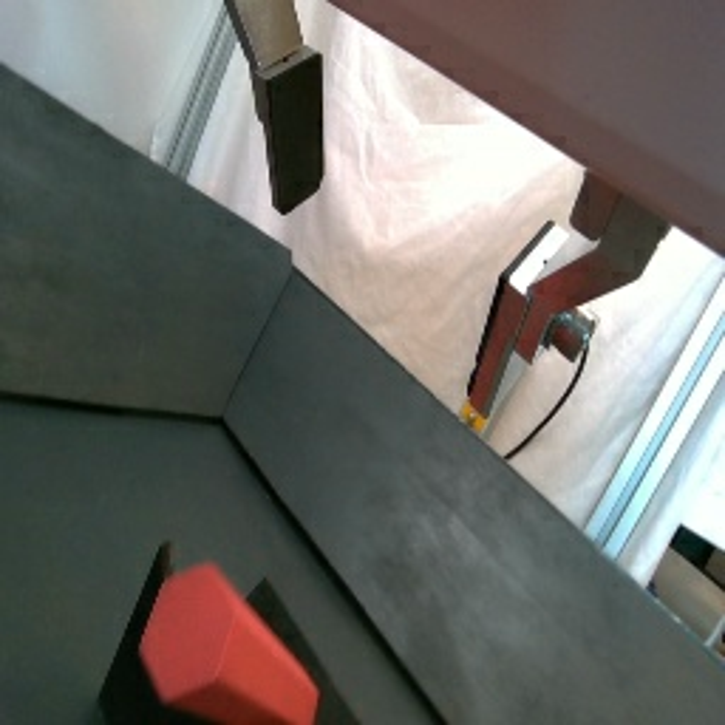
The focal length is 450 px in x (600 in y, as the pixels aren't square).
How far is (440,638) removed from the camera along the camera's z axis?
15.27 inches

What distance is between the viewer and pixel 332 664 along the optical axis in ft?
1.126

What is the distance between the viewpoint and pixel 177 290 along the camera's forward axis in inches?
18.93

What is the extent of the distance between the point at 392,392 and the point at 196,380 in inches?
8.88

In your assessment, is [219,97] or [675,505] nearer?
[675,505]

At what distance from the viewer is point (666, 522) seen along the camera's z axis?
0.472 m

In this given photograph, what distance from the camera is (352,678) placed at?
0.345 m

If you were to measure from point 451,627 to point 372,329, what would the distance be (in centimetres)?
36.4

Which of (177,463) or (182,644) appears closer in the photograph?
(182,644)

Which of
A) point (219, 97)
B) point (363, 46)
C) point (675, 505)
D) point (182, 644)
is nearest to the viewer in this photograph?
point (182, 644)

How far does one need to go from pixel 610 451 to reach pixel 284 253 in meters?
0.470

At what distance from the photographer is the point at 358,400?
529mm

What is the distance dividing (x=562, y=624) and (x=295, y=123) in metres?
0.399

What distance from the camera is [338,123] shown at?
74.8cm

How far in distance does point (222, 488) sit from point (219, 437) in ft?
0.262

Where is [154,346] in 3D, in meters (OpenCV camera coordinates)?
(-0.203, -0.014, 0.450)

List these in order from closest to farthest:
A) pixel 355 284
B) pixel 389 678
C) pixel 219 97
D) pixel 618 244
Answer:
pixel 618 244 < pixel 389 678 < pixel 355 284 < pixel 219 97

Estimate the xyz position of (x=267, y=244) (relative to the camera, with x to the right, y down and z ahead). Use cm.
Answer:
(-12.1, -12.7, 62.2)

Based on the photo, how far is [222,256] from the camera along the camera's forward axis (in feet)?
1.789

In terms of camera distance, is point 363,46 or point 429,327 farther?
point 363,46

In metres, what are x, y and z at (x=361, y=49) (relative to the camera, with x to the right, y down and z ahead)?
(0.012, -0.402, 0.747)

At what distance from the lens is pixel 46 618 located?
0.786 feet

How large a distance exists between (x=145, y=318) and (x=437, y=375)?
380mm
